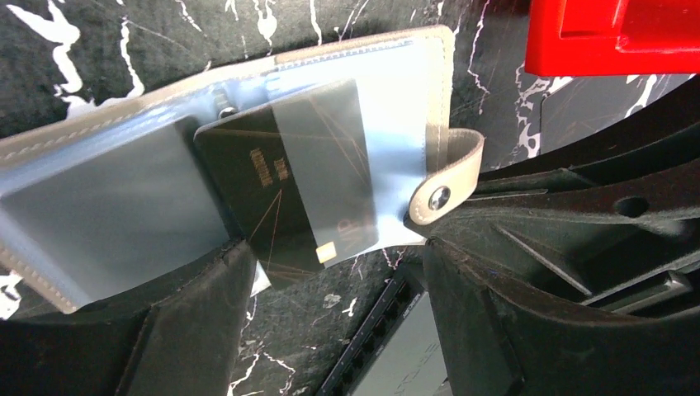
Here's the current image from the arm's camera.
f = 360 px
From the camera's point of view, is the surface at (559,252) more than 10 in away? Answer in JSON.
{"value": false}
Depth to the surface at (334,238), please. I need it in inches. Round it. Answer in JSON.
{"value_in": 6}
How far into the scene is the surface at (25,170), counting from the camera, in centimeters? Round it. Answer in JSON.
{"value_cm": 10}
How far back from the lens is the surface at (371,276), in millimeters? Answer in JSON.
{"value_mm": 210}
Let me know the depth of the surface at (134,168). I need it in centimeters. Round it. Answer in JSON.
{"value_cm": 11}
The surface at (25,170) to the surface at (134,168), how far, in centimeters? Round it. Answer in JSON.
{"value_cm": 3}
